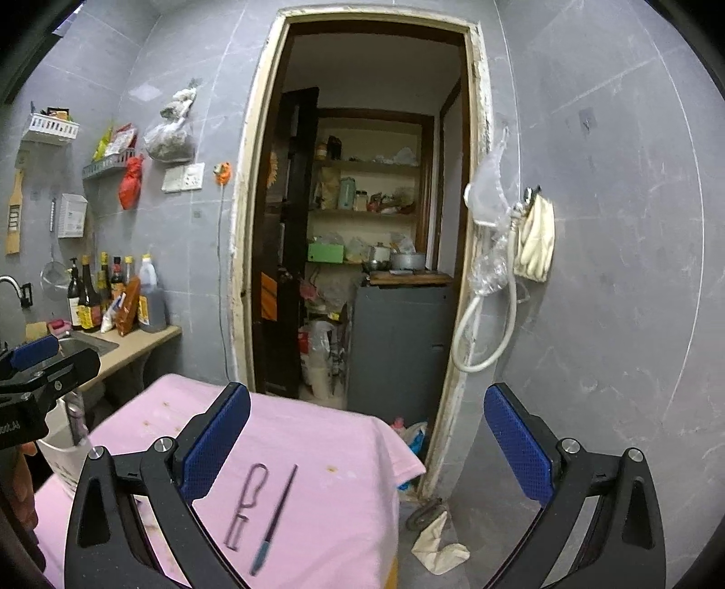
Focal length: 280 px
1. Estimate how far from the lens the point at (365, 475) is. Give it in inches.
13.6 inches
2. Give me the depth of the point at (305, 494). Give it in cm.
29.8 centimeters
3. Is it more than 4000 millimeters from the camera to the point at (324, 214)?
no
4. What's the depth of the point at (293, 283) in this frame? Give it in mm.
1558 millimeters
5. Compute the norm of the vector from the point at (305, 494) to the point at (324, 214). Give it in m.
1.954 meters
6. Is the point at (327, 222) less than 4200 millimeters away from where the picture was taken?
yes
